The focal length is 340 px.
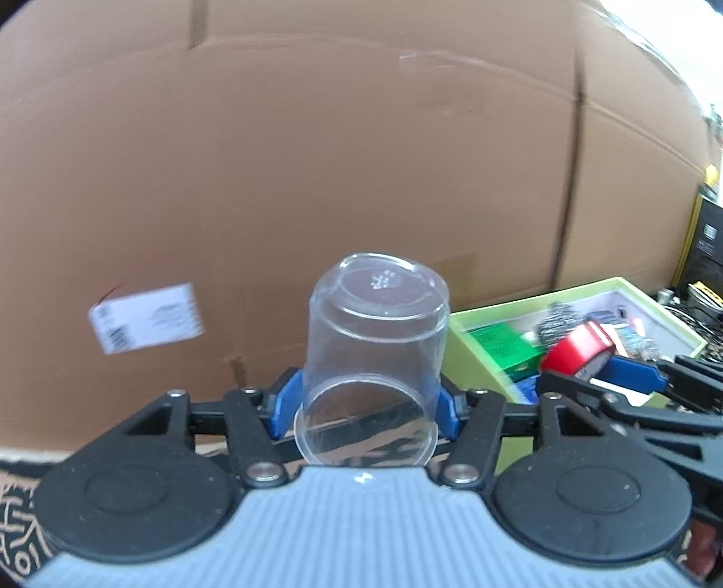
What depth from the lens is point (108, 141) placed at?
0.187 m

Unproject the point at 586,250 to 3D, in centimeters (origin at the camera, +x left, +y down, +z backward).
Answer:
(-35.1, -7.6, -45.0)

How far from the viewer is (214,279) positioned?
271 mm

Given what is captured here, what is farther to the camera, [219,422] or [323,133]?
[323,133]

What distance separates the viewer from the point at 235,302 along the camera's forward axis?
285mm

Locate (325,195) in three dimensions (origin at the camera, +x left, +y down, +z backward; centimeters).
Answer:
(3.5, -8.9, -27.9)

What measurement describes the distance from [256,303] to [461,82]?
292mm

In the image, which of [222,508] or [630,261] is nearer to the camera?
[222,508]

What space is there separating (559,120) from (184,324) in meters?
0.484

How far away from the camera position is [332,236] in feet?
0.965

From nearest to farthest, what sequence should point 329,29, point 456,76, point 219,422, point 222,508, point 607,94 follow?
point 222,508 → point 219,422 → point 329,29 → point 456,76 → point 607,94

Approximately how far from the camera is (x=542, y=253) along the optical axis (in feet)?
1.340

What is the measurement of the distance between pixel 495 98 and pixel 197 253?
33.1cm

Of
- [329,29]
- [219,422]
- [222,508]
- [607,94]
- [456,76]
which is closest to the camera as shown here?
[222,508]

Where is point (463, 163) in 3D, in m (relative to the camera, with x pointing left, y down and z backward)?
(-0.098, -0.136, -0.311)

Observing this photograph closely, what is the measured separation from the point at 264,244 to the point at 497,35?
1.073 ft

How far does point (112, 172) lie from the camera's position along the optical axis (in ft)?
0.654

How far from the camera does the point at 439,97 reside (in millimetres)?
273

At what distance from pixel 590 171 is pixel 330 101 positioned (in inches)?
15.19

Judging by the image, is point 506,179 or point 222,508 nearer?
point 222,508

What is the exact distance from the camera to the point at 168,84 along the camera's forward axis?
18.9 cm

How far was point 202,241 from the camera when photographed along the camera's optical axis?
0.255 m

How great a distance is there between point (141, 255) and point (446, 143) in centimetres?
29.7
